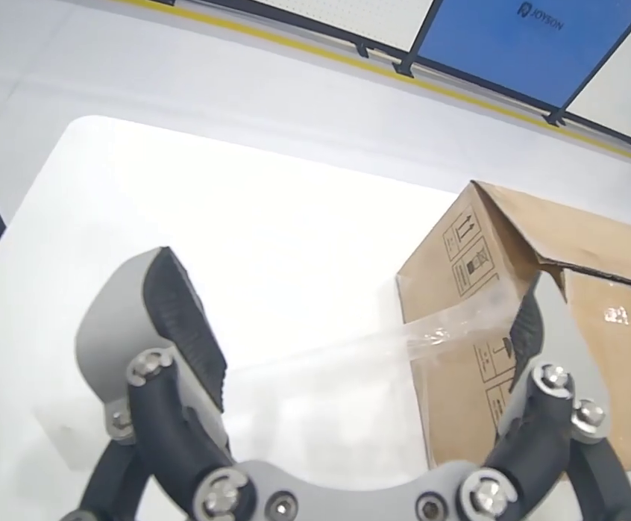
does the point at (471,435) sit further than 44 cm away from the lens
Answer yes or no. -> no
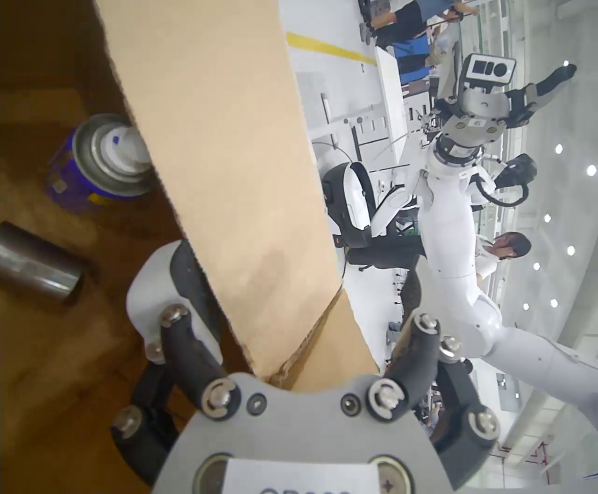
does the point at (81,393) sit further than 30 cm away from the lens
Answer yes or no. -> no
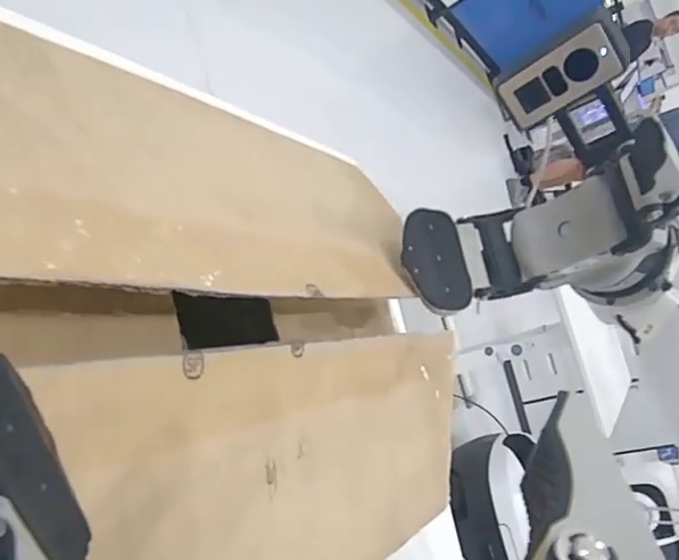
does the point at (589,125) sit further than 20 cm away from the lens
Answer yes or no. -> yes
